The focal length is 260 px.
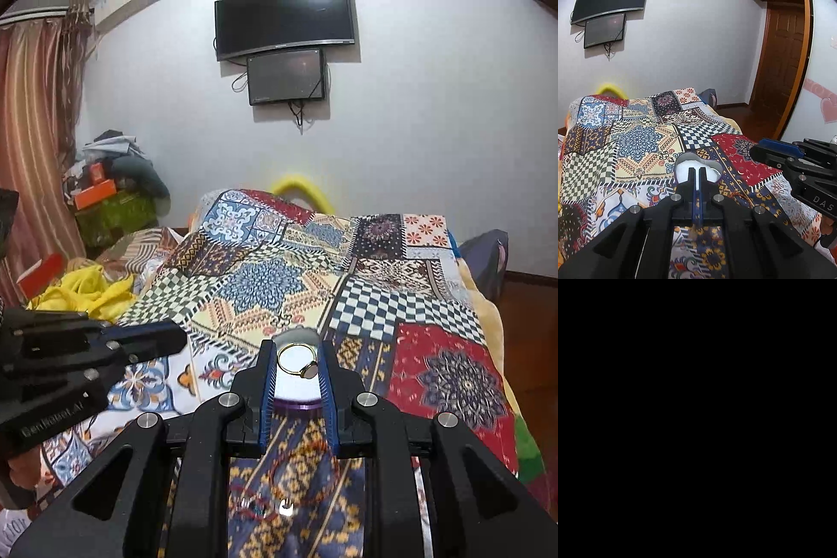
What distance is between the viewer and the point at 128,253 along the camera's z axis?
1062mm

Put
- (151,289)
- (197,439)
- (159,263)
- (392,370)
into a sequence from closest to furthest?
(197,439) → (392,370) → (151,289) → (159,263)

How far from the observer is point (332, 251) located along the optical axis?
63.2 cm

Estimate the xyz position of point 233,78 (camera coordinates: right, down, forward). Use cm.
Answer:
(-26.9, -111.2, 115.2)

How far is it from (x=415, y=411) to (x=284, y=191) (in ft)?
4.481

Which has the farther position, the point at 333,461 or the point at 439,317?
the point at 439,317

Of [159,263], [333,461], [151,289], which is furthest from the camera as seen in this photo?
[159,263]

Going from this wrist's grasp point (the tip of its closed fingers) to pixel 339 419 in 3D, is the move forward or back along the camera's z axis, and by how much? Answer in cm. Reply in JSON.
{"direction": "back", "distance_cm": 5.8}

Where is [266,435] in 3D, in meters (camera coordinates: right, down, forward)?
(-0.004, 0.048, 0.071)

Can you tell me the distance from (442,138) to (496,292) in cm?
85.4

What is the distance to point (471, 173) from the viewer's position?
41.56 inches

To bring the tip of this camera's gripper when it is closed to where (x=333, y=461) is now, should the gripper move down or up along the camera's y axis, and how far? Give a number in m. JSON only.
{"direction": "down", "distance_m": 0.116}

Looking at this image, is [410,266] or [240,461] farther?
[410,266]

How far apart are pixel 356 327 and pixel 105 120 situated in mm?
2249

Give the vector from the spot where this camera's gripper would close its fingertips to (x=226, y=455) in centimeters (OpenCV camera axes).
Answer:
(-2.3, 1.1, -6.7)

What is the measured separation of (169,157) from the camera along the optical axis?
1519mm

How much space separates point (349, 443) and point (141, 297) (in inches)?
22.00

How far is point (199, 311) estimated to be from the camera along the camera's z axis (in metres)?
0.366

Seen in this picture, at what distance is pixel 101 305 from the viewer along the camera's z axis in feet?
1.710

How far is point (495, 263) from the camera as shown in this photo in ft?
3.239

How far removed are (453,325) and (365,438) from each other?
0.354 meters

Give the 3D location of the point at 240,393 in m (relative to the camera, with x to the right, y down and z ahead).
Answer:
(-0.014, 0.039, 0.085)

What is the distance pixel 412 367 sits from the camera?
0.828 feet

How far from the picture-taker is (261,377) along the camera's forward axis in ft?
0.300

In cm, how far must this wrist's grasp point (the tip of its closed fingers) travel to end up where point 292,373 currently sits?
14.4

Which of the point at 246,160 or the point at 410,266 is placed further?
the point at 246,160

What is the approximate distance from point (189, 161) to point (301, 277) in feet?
4.789
